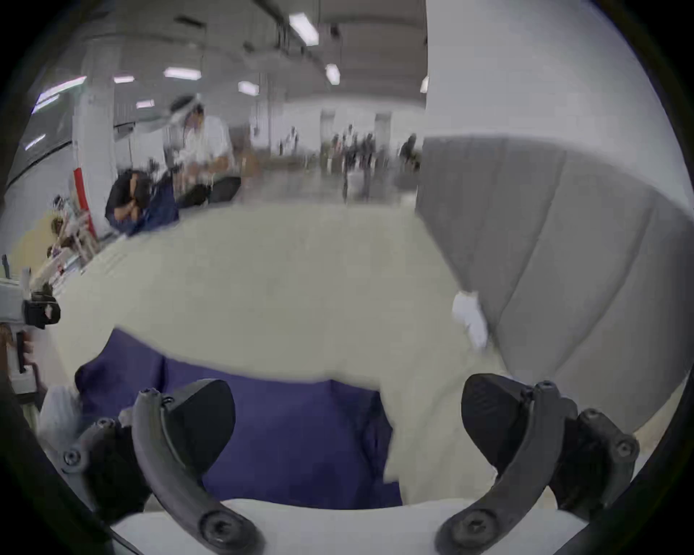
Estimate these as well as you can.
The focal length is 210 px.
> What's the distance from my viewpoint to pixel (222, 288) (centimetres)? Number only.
47.1
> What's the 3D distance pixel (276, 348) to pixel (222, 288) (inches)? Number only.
10.0
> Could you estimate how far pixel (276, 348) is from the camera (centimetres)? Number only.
34.6
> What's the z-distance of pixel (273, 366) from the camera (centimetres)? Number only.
31.6
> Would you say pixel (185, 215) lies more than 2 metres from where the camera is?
No.
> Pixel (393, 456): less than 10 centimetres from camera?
No.
